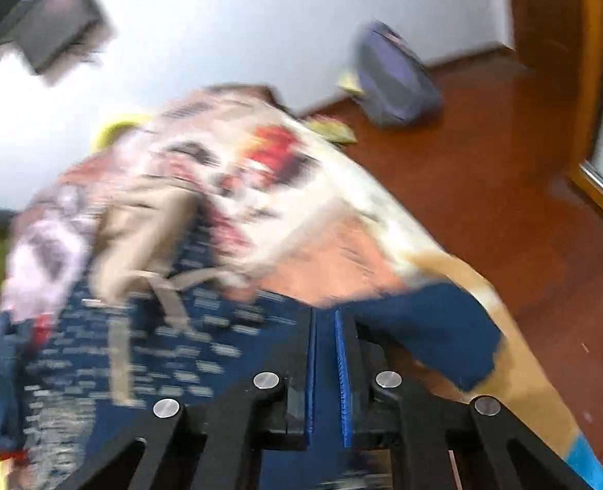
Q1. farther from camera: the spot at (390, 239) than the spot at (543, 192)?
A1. no

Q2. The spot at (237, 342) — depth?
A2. 274 mm

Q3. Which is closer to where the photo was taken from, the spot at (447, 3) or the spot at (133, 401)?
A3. the spot at (133, 401)

